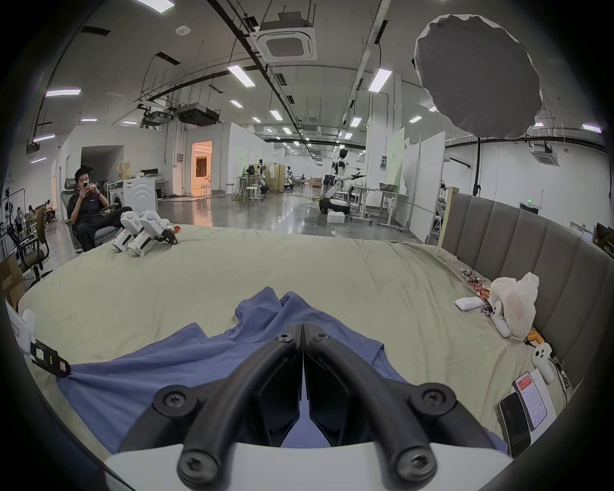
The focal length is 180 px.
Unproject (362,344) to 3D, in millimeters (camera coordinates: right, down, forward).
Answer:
(109, 196, 319)

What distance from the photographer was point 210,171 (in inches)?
237.32

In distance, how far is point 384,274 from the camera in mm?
606

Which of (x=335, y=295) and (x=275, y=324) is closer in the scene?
(x=275, y=324)

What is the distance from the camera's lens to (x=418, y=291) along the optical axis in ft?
1.627

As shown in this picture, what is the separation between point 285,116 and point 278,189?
10.573ft

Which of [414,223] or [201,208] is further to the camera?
[201,208]

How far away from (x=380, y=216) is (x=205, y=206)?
4.591 m

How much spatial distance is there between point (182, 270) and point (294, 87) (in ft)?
24.652

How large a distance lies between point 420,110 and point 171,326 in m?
8.088

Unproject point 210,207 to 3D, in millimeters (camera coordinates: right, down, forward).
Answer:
(-2568, -1024, 4304)

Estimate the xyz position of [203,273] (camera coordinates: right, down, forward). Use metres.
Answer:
(-0.327, 0.087, 0.508)

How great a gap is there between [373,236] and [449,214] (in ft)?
6.491

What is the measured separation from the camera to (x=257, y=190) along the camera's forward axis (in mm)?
5239

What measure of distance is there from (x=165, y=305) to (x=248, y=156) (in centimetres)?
752.3

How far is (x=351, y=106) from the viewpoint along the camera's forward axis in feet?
17.198

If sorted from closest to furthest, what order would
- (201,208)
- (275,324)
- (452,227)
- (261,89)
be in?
(275,324), (452,227), (201,208), (261,89)

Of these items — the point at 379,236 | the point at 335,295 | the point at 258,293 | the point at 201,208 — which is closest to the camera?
the point at 258,293

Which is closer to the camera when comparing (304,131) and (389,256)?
(389,256)

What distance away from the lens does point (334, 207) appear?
12.529ft

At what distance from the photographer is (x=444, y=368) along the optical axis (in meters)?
0.234

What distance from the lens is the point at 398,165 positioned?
3.148 meters

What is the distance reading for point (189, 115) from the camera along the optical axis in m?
4.389
